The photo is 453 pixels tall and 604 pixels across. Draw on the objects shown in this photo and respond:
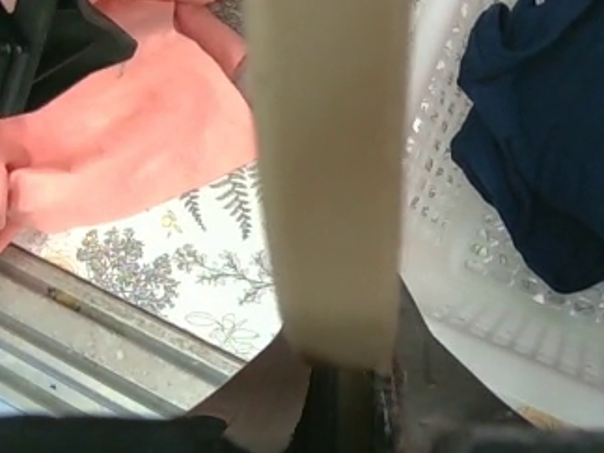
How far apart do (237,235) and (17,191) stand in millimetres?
140

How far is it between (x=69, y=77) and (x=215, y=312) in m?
0.168

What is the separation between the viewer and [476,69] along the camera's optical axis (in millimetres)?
350

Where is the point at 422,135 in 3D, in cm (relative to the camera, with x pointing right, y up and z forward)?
(5.9, 4.5, 35.1)

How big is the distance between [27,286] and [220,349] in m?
0.148

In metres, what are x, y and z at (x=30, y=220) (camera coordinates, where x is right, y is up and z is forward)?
(-0.172, 0.004, 0.480)

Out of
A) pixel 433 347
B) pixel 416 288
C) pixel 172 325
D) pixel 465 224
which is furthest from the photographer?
pixel 172 325

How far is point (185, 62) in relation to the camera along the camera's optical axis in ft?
1.462

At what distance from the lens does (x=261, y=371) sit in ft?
0.326

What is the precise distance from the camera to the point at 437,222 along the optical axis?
38.9cm

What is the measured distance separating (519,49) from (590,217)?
0.097 metres

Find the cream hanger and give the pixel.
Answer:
(327, 21)

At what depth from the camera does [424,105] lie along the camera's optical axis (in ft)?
1.137

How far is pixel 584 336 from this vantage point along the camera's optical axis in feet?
1.229

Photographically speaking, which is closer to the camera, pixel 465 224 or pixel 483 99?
pixel 483 99

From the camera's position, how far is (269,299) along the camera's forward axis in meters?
0.449

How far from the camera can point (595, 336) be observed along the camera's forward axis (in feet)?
1.231

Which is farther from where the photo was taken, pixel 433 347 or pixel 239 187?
pixel 239 187
